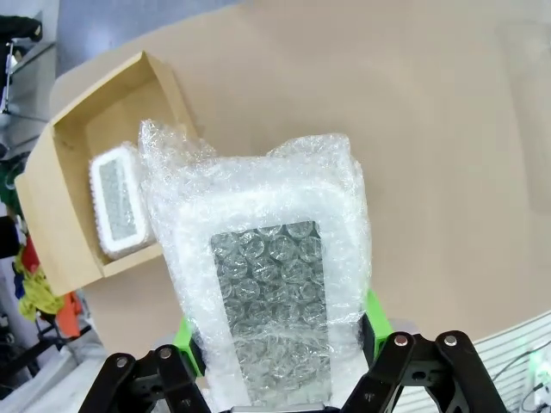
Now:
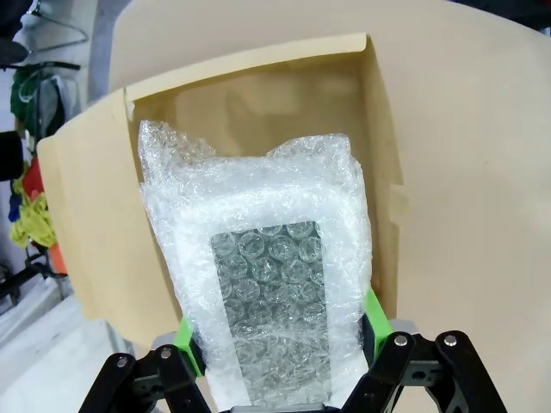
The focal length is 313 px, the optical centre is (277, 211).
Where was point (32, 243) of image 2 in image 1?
[40, 316]
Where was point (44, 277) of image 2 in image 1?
[58, 348]
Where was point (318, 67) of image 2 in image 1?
[152, 82]
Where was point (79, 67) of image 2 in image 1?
hidden
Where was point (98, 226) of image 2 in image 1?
[48, 210]
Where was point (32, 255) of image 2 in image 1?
[43, 330]
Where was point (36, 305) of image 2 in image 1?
[54, 372]
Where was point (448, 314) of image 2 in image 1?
hidden
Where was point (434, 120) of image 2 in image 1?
[227, 82]
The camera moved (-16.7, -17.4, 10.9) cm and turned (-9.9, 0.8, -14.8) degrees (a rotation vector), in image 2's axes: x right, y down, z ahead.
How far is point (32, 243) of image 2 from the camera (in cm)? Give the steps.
Match in image 1: (40, 316)
Lens distortion: too large to triangulate
Estimated depth ~ 130.8 cm
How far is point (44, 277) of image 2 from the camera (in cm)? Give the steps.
Match in image 1: (58, 348)
Lens distortion: too large to triangulate
Estimated depth ~ 148.0 cm
